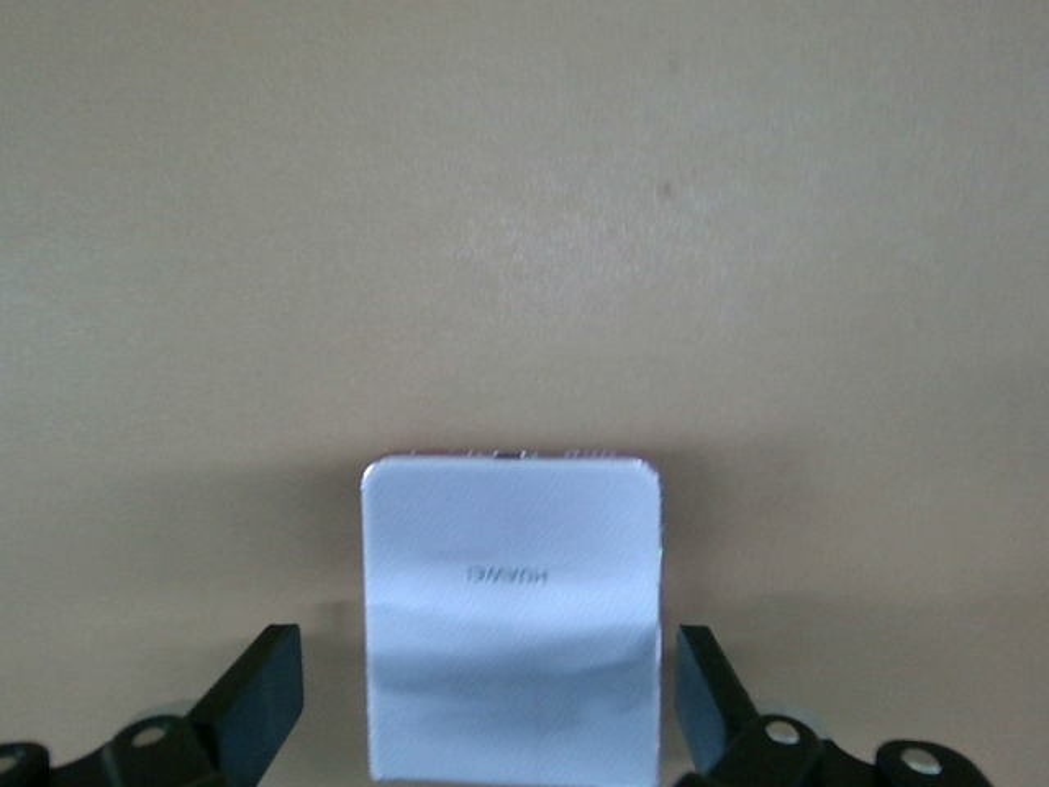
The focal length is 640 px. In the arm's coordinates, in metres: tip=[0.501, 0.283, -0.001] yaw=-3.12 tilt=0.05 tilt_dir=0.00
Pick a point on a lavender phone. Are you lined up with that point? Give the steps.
Lavender phone: at (512, 615)
Spot straight below the gripper: (489, 640)
Offset right in the picture ~ 0.007 m
Offset up in the picture ~ 0.010 m
Picture right, in the arm's axes = (cos(yaw), sin(yaw)) = (cos(-3.12), sin(-3.12)) = (-1.000, -0.022)
Picture up, in the arm's axes = (-sin(yaw), cos(yaw)) = (0.022, -1.000)
Move = offset right * picture right + offset up * picture up = 0.007 * (-1.000, -0.022) + 0.010 * (0.022, -1.000) = (-0.007, -0.010) m
Goal = tip + move = (0.501, 0.283) + (-0.007, -0.010) = (0.494, 0.273) m
Distance to move = sqrt((-0.007)**2 + (-0.010)**2) = 0.012 m
Lined up (within 0.02 m)? 0.012 < 0.02, so yes
